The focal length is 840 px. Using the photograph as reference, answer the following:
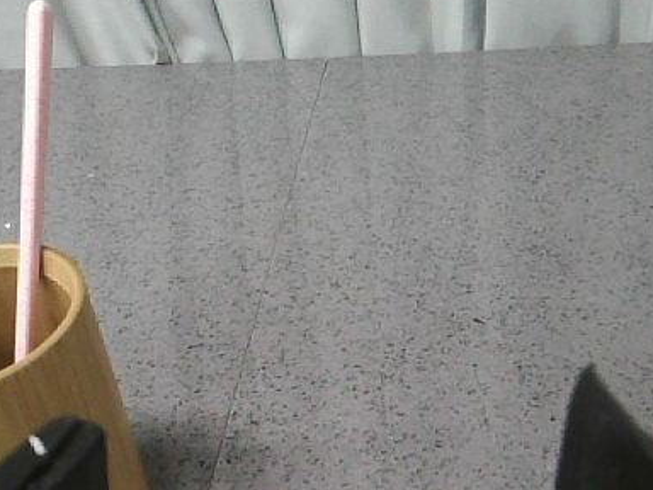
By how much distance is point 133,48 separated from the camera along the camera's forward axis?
0.780 m

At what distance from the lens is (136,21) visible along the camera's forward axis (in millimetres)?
755

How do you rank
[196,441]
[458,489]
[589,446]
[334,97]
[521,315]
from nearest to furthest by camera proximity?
[589,446] < [458,489] < [196,441] < [521,315] < [334,97]

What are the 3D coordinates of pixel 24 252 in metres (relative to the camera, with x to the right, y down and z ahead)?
(-0.109, 0.003, 0.302)

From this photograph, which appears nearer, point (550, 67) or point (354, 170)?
point (354, 170)

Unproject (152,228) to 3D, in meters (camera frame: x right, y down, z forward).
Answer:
(-0.117, -0.011, 0.557)

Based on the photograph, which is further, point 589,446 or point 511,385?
point 511,385

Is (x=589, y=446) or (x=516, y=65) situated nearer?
(x=589, y=446)

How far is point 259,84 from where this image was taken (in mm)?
727

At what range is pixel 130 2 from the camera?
0.740m

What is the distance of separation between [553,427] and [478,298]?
98 millimetres

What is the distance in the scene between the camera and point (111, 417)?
30.8 centimetres

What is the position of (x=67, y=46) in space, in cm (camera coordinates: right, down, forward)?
(-24.5, -18.7, 78.7)

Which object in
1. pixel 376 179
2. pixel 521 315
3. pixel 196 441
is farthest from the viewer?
pixel 376 179

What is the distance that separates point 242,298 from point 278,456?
0.122 m

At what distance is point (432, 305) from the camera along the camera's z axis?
1.535ft

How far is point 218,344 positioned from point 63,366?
7.20 inches

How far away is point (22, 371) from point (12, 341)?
0.259ft

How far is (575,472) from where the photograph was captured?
4.25 inches

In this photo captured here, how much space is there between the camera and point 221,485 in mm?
379

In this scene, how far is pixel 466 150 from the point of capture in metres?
0.604

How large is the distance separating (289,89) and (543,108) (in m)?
0.210

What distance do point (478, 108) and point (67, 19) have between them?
15.43 inches
